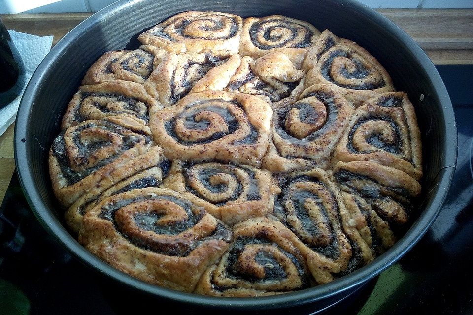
Estimate the distance from the camera to the spiral swirl pastry at (x=155, y=236). Report lengths in centimetres. Number only.
=> 33.8
Out of the spot at (x=87, y=92) and the spot at (x=261, y=176), which is closer in?
=> spot at (x=261, y=176)
What's farther from the viewpoint: the spot at (x=449, y=211) or the spot at (x=315, y=265)?
=> spot at (x=449, y=211)
Report the depth value at the golden baked dough at (x=238, y=156). Report lengths in centimetres. Number only.
=> 38.2
